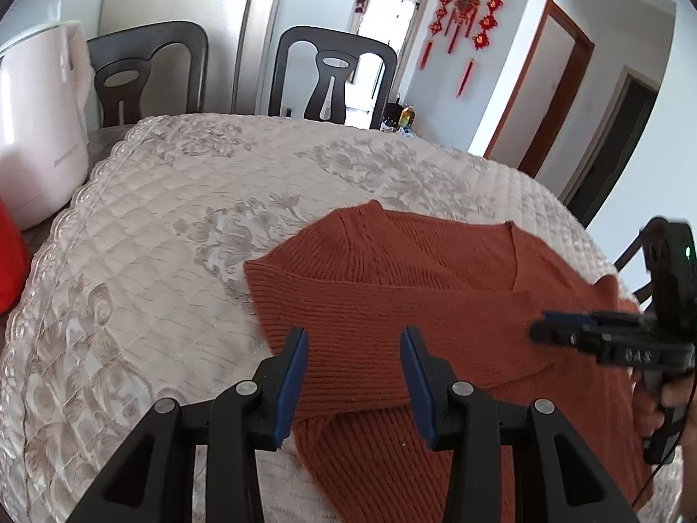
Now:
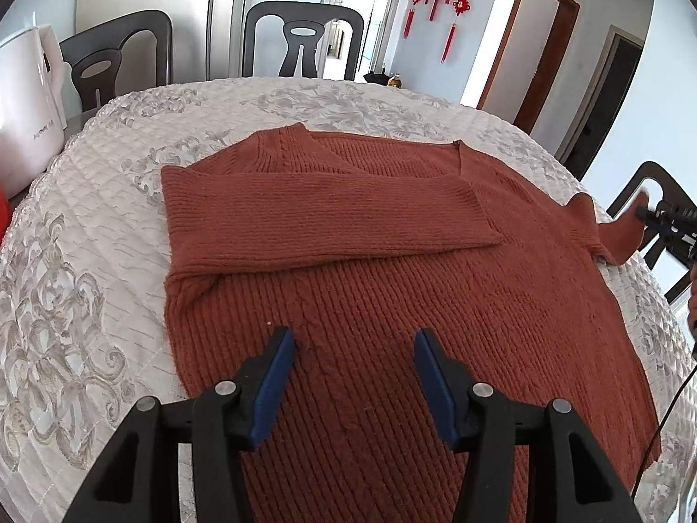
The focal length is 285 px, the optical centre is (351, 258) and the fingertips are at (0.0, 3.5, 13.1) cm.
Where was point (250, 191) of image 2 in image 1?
[354, 308]
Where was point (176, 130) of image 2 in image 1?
[232, 184]
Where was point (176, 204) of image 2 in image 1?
[274, 318]
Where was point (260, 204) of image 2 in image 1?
[367, 327]
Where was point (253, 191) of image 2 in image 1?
[358, 309]
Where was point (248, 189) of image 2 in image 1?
[351, 306]
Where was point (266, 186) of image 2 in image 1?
[369, 302]
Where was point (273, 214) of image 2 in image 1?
[382, 341]
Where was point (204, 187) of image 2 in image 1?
[303, 296]
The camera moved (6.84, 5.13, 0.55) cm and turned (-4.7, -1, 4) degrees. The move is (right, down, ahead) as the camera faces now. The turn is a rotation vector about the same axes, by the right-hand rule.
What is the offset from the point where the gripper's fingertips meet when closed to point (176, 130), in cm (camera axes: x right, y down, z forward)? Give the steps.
Same point in image 1: (232, 184)
Lens distortion: too large to triangulate
Depth: about 22.6 cm
Right of the camera: about -17.7 cm
Down from the camera: about -12.9 cm
From the fingertips = (right, down, depth) - fingertips = (-17.7, -12.9, 22.6) - (0.0, 3.5, 13.1) = (-17.7, -16.4, 9.5) cm
Between the fingers? no
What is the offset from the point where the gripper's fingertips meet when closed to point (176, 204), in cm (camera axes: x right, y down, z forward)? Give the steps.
Same point in image 1: (274, 318)
Lens distortion: too large to triangulate
Depth: about 14.0 cm
Right of the camera: about -10.2 cm
Down from the camera: about -3.2 cm
From the fingertips = (right, down, depth) - fingertips = (-10.2, -3.2, 14.0) - (0.0, 3.5, 13.1) = (-10.2, -6.7, 0.9) cm
Between the fingers? no
